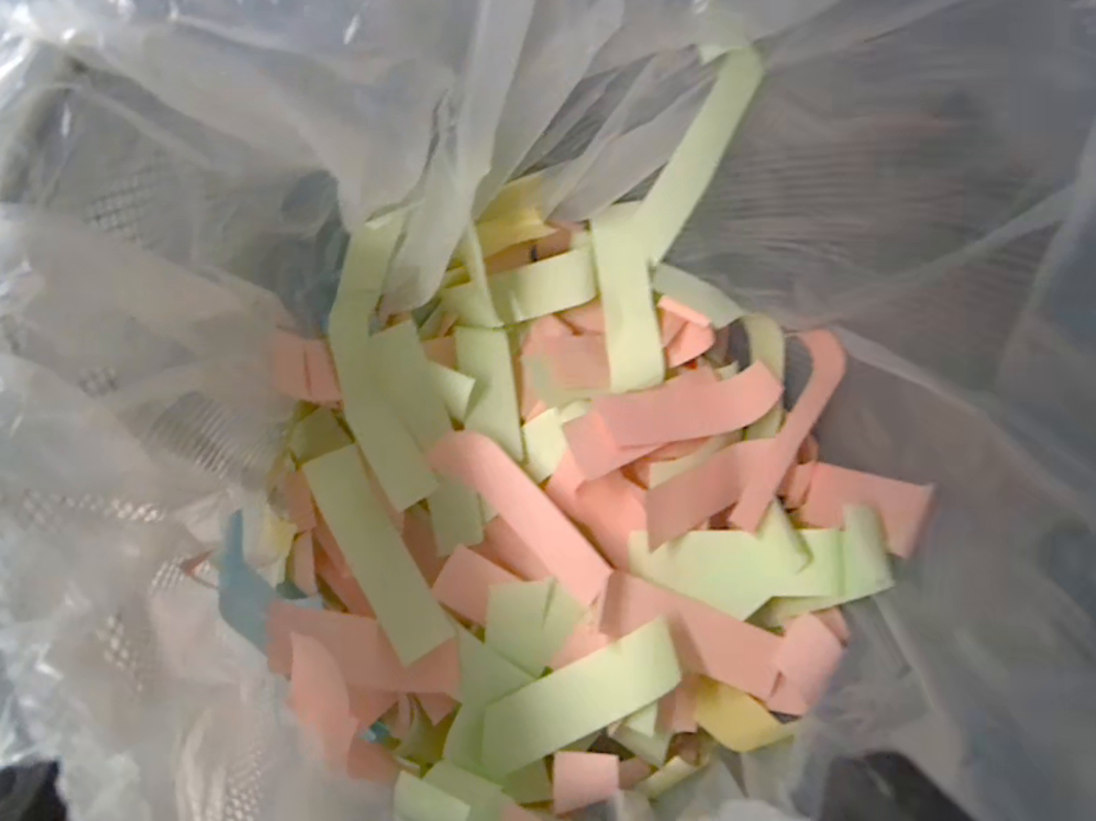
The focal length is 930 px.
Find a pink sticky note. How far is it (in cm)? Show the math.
Location: (464, 456)
Edges: (444, 437), (605, 584)
Size in pixels = sqrt((605 - 444)^2 + (584 - 437)^2) = 218 px
Actual size: about 6.8 cm
Distance from the camera = focal length * actual size / size in pixels = 930 * 6.8 / 218 = 29.0 cm
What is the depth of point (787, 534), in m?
0.302
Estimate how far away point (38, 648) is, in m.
0.145
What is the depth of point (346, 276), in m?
0.311
